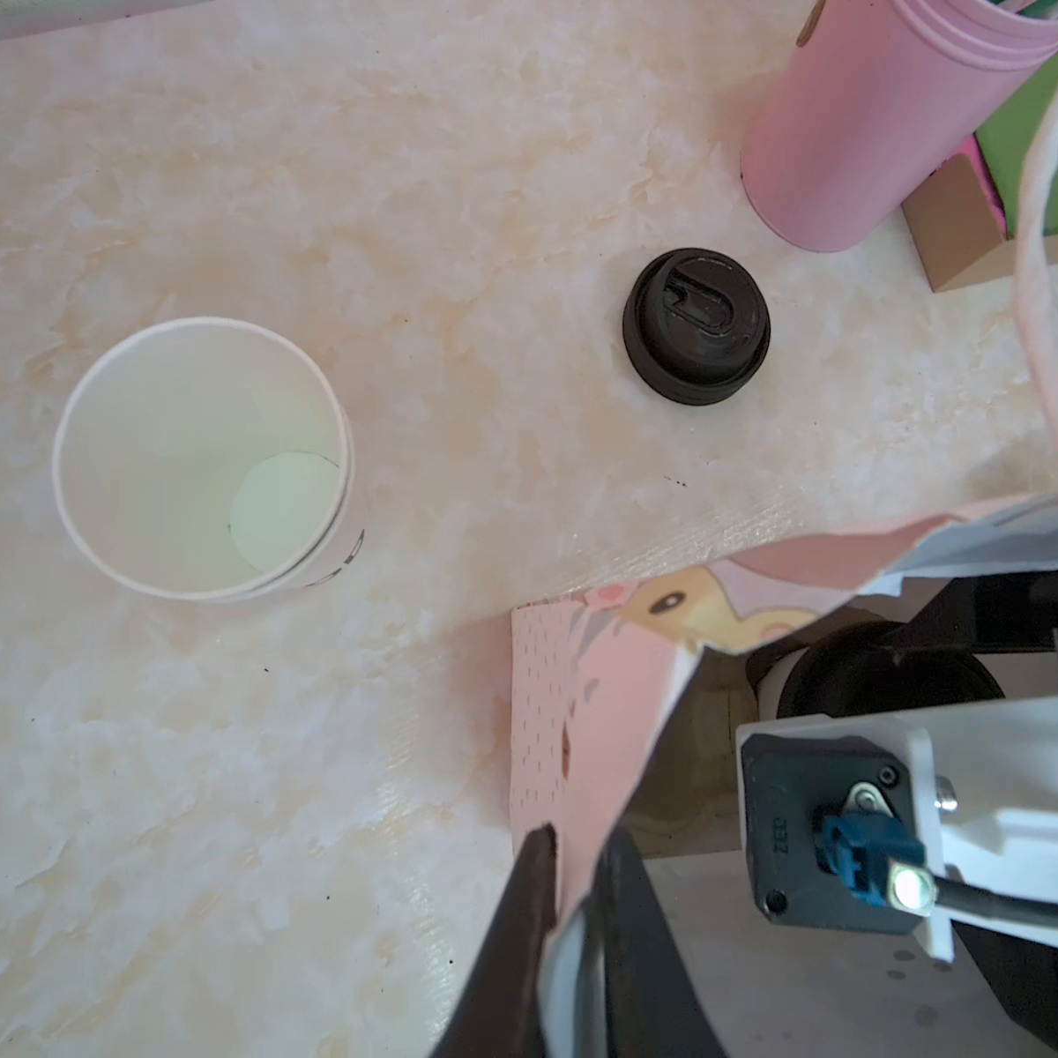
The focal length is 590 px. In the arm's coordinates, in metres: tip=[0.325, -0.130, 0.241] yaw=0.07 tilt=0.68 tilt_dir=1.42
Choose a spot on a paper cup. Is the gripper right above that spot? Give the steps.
Paper cup: at (211, 504)
Spot straight below the gripper: (578, 853)
Gap right in the image ≈ -0.135 m
Gap up in the image ≈ 0.089 m
Image right, in the arm's axes = (cos(yaw), sin(yaw)) = (cos(0.07), sin(0.07)) = (0.998, 0.070)
Image up, in the arm's axes = (-sin(yaw), cos(yaw)) = (-0.070, 0.998)
Move = gap right * image right + gap up * image up = -0.135 * (0.998, 0.070) + 0.089 * (-0.070, 0.998) = (-0.141, 0.079) m
Goal = tip + move = (0.325, -0.130) + (-0.141, 0.079) = (0.184, -0.051) m
Length of the move = sqrt((-0.141)^2 + 0.079^2) = 0.162 m
Lined up (within 0.02 m)? 0.162 >= 0.02, so no
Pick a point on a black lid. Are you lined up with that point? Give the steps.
Black lid: at (698, 324)
Spot straight below the gripper: (578, 853)
Gap right in the image ≈ 0.107 m
Gap up in the image ≈ 0.201 m
Image right, in the arm's axes = (cos(yaw), sin(yaw)) = (cos(0.07), sin(0.07)) = (0.998, 0.070)
Image up, in the arm's axes = (-sin(yaw), cos(yaw)) = (-0.070, 0.998)
Move = gap right * image right + gap up * image up = 0.107 * (0.998, 0.070) + 0.201 * (-0.070, 0.998) = (0.093, 0.208) m
Goal = tip + move = (0.325, -0.130) + (0.093, 0.208) = (0.418, 0.078) m
Length of the move = sqrt(0.093^2 + 0.208^2) = 0.228 m
Lined up (within 0.02 m)? 0.228 >= 0.02, so no
